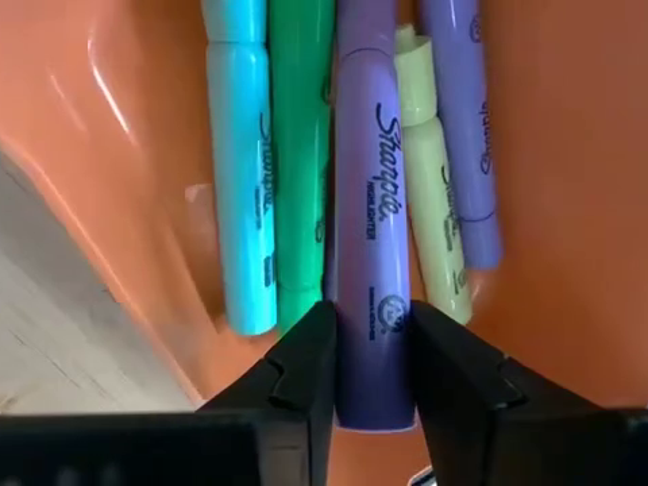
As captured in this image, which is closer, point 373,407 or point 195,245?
point 373,407

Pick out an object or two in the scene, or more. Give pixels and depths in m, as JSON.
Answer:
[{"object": "purple marker", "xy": [365, 231], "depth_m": 0.096}]

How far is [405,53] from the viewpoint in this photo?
0.13m

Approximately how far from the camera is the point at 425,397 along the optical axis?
0.09m

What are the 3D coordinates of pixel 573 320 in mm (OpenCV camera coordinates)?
(98, 31, 169)

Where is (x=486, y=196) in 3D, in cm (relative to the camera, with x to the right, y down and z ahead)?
(6.3, -1.8, 16.9)

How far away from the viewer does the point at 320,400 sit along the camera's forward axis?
7.1 cm

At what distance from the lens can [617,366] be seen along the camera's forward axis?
6.24 inches

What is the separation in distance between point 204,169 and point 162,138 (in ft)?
0.05

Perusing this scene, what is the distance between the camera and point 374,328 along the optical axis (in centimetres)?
9.1

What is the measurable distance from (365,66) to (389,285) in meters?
0.05

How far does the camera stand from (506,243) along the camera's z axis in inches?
7.18

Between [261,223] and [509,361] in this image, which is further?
[261,223]

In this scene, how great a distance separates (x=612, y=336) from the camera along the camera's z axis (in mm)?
157

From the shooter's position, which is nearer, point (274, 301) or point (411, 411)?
point (411, 411)

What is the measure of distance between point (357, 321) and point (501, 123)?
10.1cm

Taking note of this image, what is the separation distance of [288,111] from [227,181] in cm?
2.6

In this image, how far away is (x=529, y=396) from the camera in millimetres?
60
